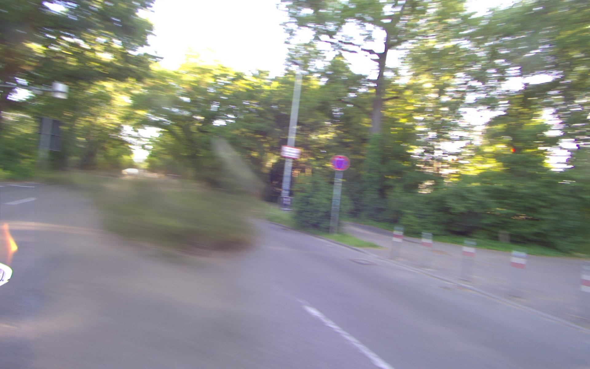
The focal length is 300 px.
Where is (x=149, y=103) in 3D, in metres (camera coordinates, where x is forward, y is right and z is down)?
(39.12, -18.91, -11.04)

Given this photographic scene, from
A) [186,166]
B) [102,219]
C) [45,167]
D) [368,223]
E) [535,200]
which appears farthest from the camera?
[186,166]

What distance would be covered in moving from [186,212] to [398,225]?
37.1 ft

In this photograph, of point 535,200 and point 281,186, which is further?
point 281,186

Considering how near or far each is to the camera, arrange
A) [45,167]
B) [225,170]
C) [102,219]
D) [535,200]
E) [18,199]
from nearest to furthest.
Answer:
1. [102,219]
2. [18,199]
3. [535,200]
4. [225,170]
5. [45,167]

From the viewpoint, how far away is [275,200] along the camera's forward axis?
35.6m

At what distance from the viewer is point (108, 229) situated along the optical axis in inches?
311

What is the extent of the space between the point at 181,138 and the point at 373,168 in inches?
1206

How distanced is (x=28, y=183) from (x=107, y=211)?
16937 millimetres

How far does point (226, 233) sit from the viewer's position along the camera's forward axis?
1023 cm

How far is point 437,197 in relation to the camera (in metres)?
17.3

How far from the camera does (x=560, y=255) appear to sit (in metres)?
14.4

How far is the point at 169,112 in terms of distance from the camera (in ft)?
114

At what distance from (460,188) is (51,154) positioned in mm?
41972

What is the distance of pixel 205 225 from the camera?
11149 millimetres

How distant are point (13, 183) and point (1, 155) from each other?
2893mm

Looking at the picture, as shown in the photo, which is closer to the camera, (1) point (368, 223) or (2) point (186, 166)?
(1) point (368, 223)

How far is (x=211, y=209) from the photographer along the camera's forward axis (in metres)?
13.2

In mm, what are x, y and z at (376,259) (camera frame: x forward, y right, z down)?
(8980, 2367, 1917)

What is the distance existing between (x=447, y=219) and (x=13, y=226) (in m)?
17.2

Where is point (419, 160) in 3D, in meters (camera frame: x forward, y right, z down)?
(18.53, 7.55, -1.90)

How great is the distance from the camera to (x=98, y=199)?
52.1ft
